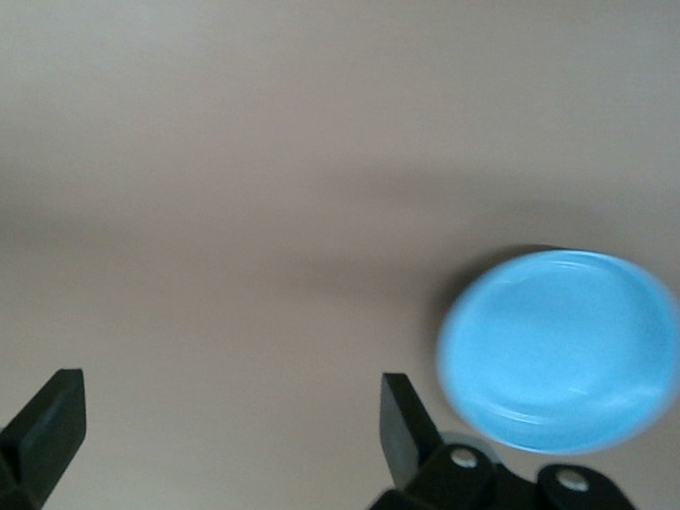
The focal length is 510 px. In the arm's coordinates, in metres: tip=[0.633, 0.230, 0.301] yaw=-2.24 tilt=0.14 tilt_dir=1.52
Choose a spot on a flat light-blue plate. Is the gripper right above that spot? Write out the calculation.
Flat light-blue plate: pixel (561, 350)
Going straight down, the gripper lands at: (294, 200)
Error right in the picture ≈ 0.242 m
Error up in the picture ≈ -0.137 m
Picture right, in the arm's axes = (cos(yaw), sin(yaw)) = (cos(-2.24), sin(-2.24)) = (-0.620, -0.784)
Picture up, in the arm's axes = (-sin(yaw), cos(yaw)) = (0.784, -0.620)
Move = error right × picture right + error up × picture up = 0.242 × (-0.620, -0.784) + (-0.137) × (0.784, -0.620) = (-0.257, -0.105) m
Goal = tip + move = (0.633, 0.230) + (-0.257, -0.105) = (0.376, 0.125) m
Distance to move = √((-0.257)² + (-0.105)²) = 0.278 m
Lined up (within 0.02 m)? 0.278 ≥ 0.02, so no
